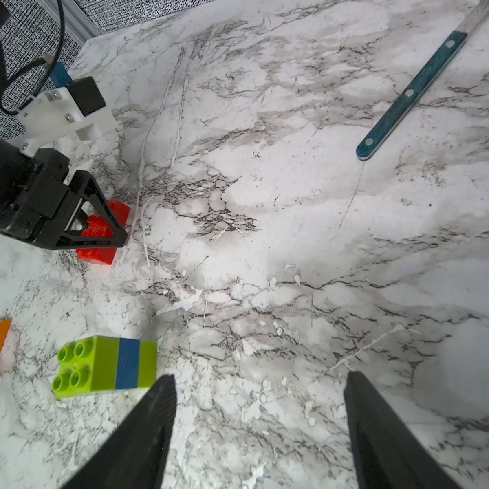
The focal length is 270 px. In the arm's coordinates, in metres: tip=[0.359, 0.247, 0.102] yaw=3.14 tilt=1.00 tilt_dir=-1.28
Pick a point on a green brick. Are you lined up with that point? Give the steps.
Green brick: pixel (87, 357)
Going straight down, the gripper lands at: (318, 391)
Gap right in the image: about -0.135 m
Gap up in the image: about 0.018 m
Image right, in the arm's axes = (cos(yaw), sin(yaw)) = (cos(3.14), sin(3.14)) = (-1.000, 0.002)
Image up, in the arm's axes = (-sin(yaw), cos(yaw)) = (-0.002, -1.000)
Move = gap right * image right + gap up * image up = -0.135 * (-1.000, 0.002) + 0.018 * (-0.002, -1.000) = (0.135, -0.018) m
Goal = tip + move = (0.359, 0.247) + (0.135, -0.018) = (0.494, 0.229) m
Length of the move = sqrt(0.135^2 + (-0.018)^2) = 0.136 m
Lined up (within 0.02 m)? 0.136 >= 0.02, so no
